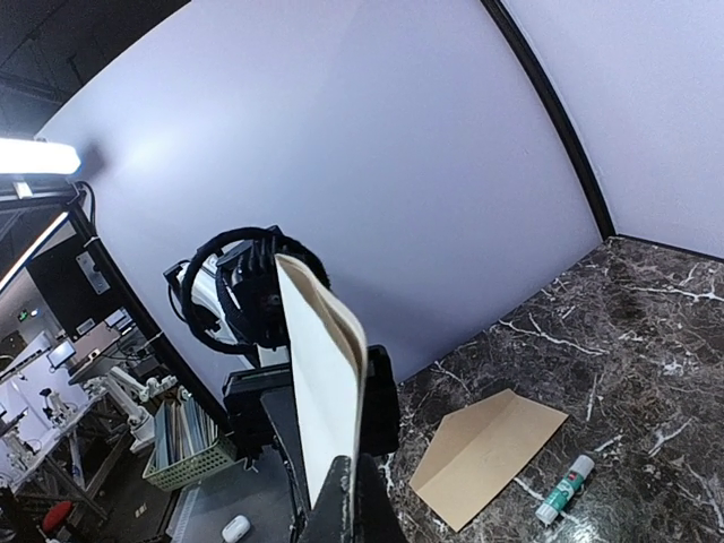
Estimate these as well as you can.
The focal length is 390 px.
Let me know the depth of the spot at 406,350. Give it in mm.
826
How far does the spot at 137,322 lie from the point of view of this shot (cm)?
75.5
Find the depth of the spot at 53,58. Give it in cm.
214.1
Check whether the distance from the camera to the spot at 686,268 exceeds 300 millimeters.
Yes.
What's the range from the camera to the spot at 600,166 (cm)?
72.2
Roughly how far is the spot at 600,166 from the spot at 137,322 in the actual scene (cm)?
107.9
